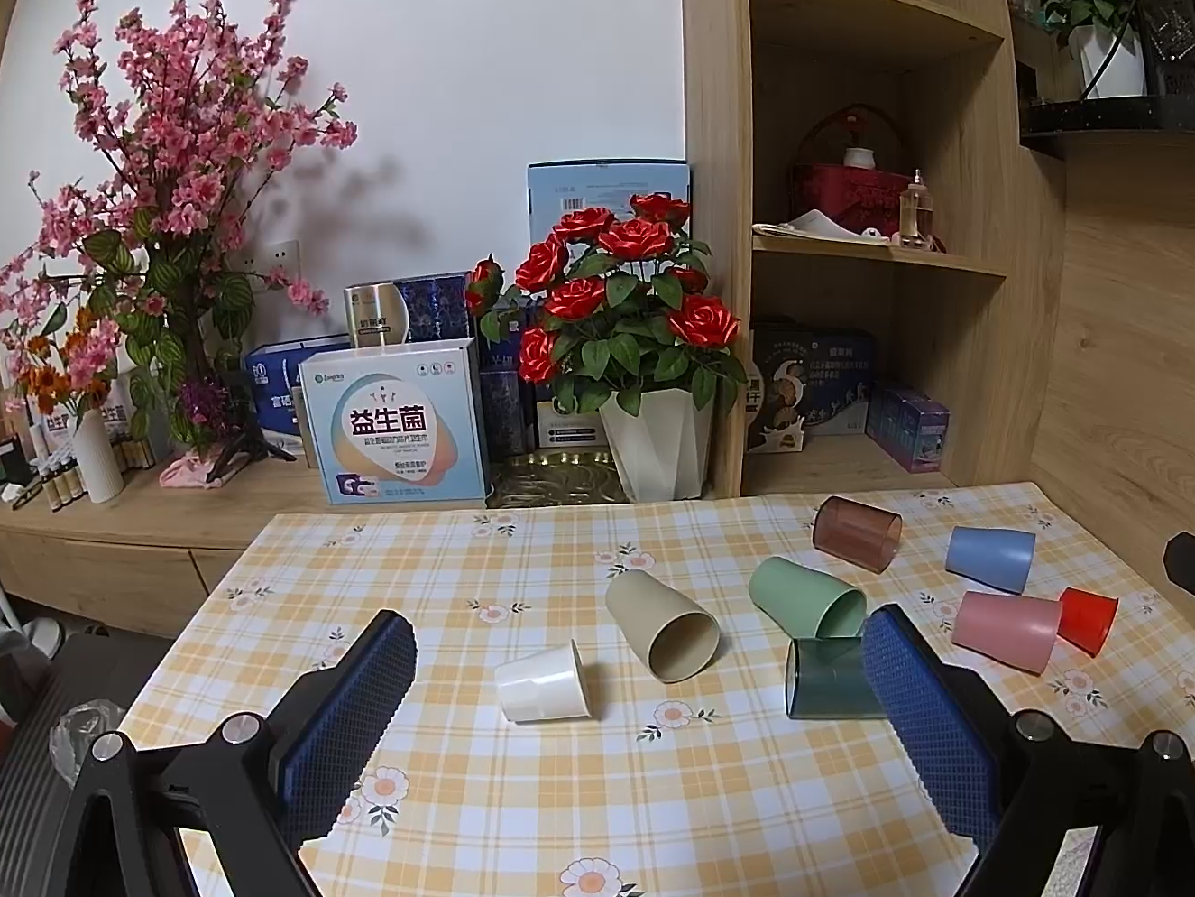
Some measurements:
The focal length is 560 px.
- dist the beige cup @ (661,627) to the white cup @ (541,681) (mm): 105
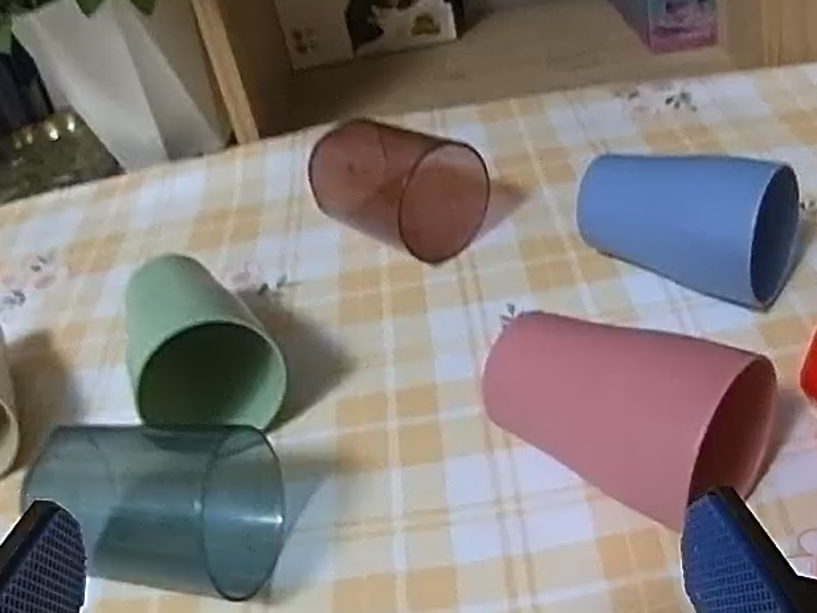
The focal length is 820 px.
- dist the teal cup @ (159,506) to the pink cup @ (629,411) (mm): 173
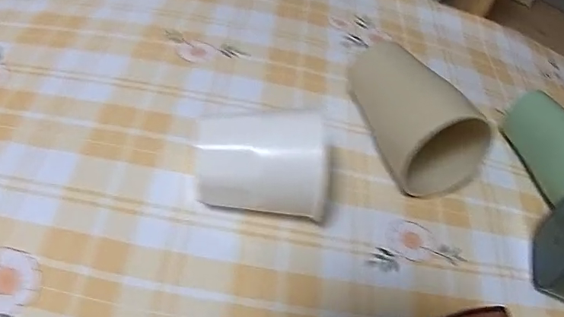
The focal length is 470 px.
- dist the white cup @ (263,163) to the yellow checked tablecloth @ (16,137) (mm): 170
